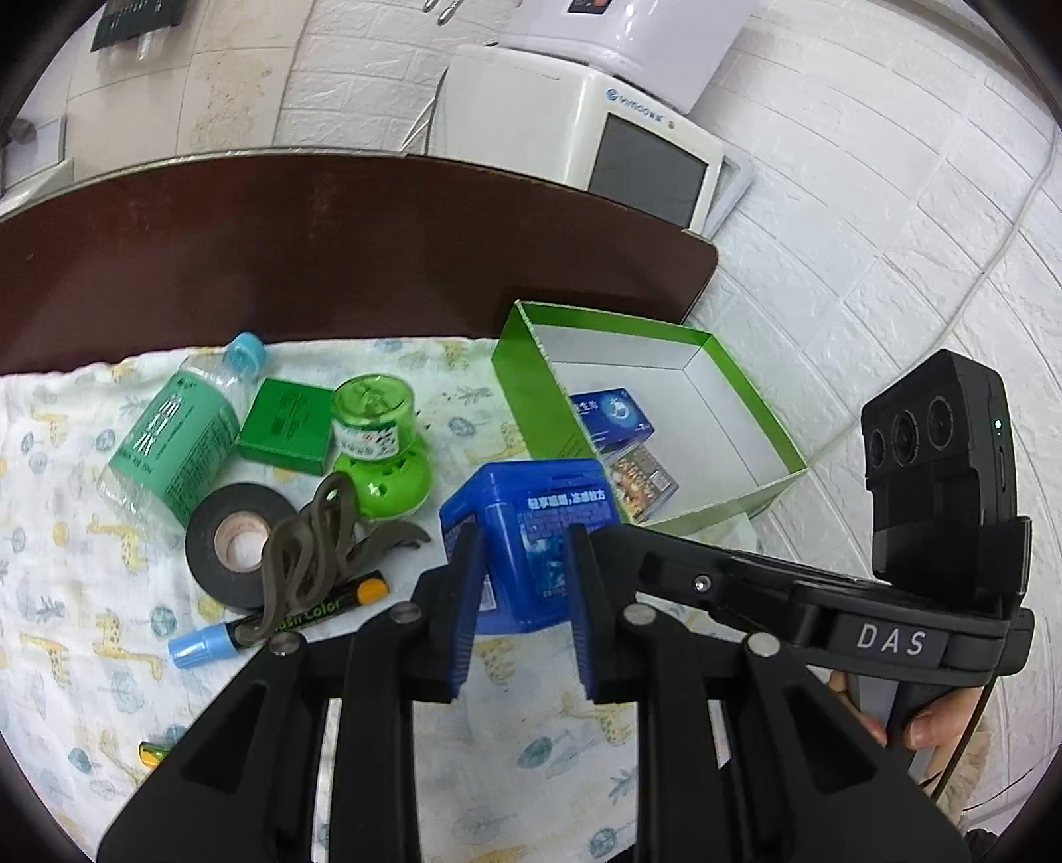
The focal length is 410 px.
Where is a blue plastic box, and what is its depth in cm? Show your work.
Position in the image: (525, 504)
Endpoints: (510, 462), (559, 622)
Apparent size = sqrt((559 - 510)^2 + (622 - 462)^2) = 167 px
Real size: about 5.4 cm
Depth = focal length * real size / apparent size = 410 * 5.4 / 167 = 13.3 cm
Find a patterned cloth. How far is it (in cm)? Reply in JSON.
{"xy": [529, 771], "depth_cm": 16.7}
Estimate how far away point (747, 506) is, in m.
0.343
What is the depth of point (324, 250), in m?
0.223
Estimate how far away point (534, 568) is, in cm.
12.1
